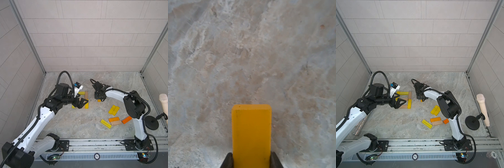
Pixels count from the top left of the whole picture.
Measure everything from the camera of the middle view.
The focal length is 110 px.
farther item, pixel column 168, row 97 vs the orange block at column 251, row 129: Pixel column 168, row 97.
pixel column 332, row 89 camera range: 101 millimetres.
pixel column 174, row 161 z distance from camera: 110 millimetres.
pixel column 328, row 150 depth (from camera): 102 millimetres.
pixel column 266, row 64 distance from lens: 104 millimetres.
nearer to lens (pixel column 267, row 143 / pixel column 289, row 158): Pixel column 267, row 143.
